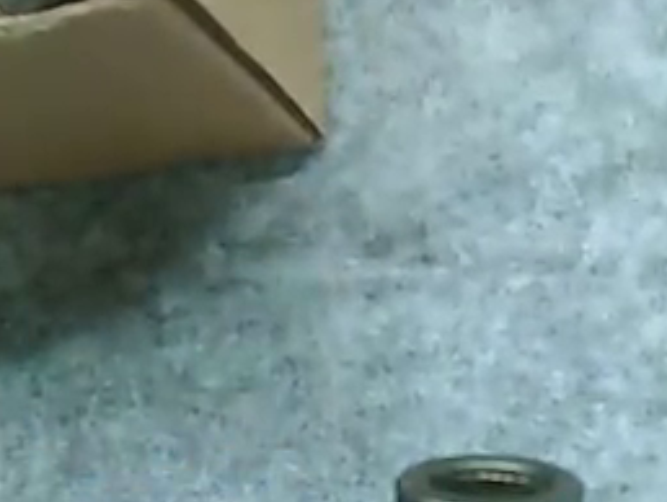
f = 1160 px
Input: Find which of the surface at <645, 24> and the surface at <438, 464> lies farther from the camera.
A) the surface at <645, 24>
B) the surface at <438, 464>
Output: A
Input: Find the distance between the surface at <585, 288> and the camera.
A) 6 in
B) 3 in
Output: A
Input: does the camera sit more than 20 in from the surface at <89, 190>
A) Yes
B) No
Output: B
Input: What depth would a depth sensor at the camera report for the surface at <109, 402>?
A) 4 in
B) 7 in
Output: B
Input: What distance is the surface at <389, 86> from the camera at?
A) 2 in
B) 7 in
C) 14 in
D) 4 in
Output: B
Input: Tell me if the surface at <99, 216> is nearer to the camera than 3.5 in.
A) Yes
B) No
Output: B
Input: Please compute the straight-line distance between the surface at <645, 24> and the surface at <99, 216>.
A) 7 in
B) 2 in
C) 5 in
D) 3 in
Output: D
